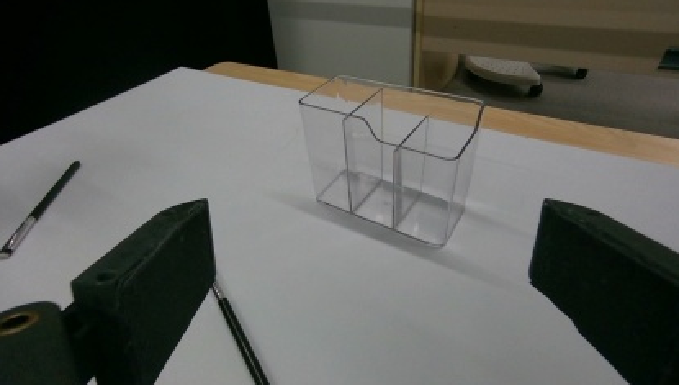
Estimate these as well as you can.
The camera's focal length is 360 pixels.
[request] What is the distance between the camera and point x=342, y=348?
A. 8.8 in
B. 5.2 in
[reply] A.
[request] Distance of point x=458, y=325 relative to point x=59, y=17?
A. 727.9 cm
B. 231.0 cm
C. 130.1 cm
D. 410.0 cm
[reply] C.
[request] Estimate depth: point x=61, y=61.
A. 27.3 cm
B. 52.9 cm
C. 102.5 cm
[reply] C.
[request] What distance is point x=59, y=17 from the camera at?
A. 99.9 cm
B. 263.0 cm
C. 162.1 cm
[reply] A.
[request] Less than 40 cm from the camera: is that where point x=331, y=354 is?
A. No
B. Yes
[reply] B.
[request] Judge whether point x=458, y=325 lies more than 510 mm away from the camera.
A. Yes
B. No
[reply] B.
